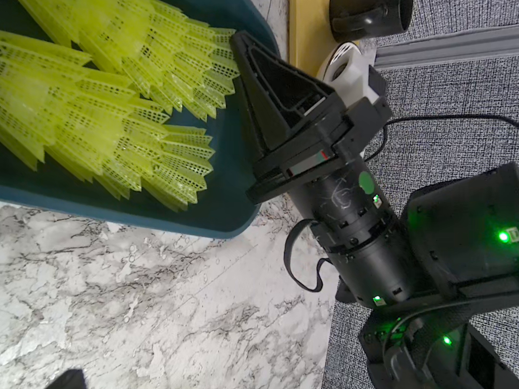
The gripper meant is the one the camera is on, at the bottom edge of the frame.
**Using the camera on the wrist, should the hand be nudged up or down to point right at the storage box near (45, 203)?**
Move up in the image.

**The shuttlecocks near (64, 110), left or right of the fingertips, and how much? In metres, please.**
Close to 0.085m left.

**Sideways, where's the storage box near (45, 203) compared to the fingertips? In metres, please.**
0.083m left.

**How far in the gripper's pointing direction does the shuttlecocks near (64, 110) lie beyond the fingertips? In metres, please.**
0.100m ahead.

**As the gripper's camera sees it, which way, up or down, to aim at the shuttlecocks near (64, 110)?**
That's a move up.

